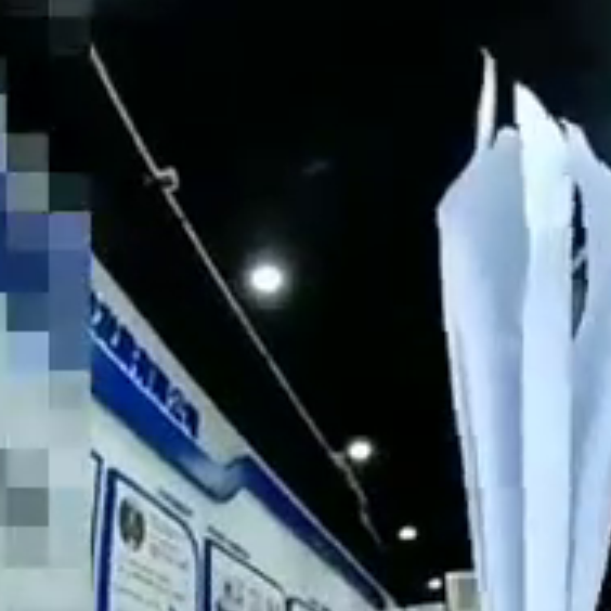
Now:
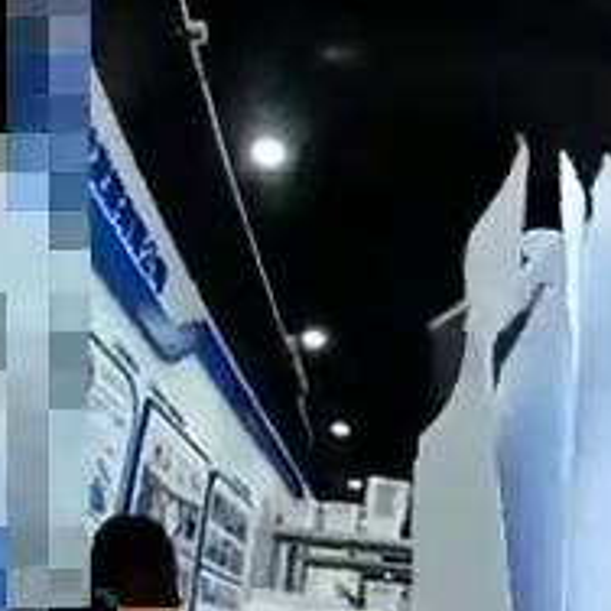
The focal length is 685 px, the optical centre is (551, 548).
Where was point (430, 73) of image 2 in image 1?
[401, 167]
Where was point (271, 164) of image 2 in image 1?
[272, 288]
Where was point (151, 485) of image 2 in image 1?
out of view
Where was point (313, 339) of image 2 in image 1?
[360, 451]
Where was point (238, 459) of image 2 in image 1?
[312, 582]
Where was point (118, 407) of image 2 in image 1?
[177, 552]
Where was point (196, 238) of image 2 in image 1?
[220, 378]
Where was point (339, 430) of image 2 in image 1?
[407, 534]
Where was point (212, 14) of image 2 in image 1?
[181, 162]
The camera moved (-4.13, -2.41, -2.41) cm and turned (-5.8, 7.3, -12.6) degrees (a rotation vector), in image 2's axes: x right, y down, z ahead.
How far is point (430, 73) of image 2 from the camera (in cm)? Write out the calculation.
In image 1: (401, 167)
Lens distortion: too large to triangulate
Depth ~ 199.4 cm
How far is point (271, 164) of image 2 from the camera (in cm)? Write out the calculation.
In image 1: (272, 288)
Lens distortion: too large to triangulate
Depth ~ 240.6 cm
